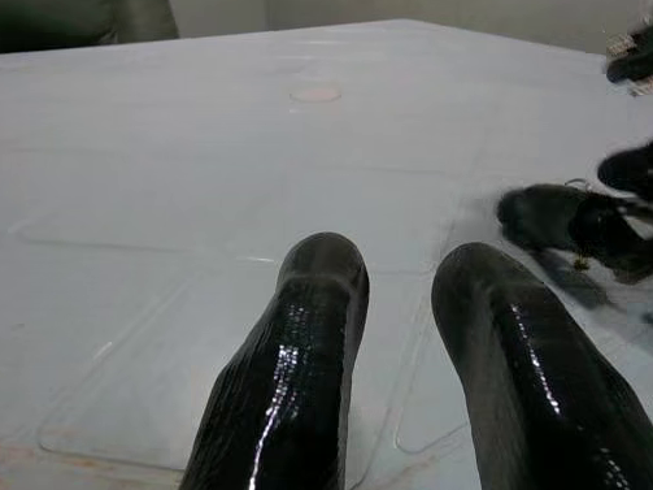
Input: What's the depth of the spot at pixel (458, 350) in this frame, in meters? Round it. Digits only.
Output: 0.09
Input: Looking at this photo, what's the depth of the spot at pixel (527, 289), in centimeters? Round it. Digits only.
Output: 7
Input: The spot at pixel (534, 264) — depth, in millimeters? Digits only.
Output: 241
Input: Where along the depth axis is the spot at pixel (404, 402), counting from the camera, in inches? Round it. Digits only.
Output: 7
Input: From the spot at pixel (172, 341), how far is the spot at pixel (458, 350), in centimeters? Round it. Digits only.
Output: 14
